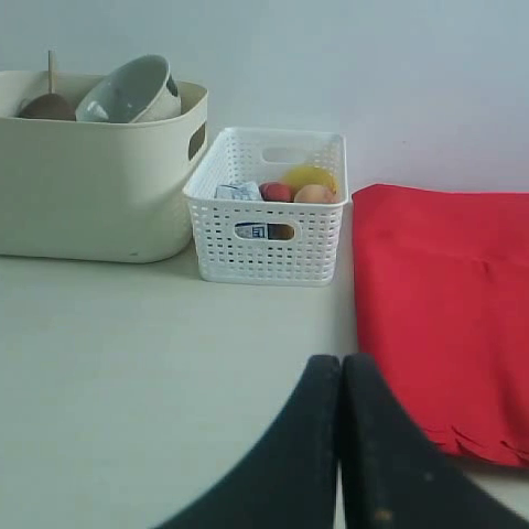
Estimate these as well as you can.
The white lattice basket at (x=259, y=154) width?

13.2 centimetres

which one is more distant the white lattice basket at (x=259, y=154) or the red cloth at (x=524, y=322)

the white lattice basket

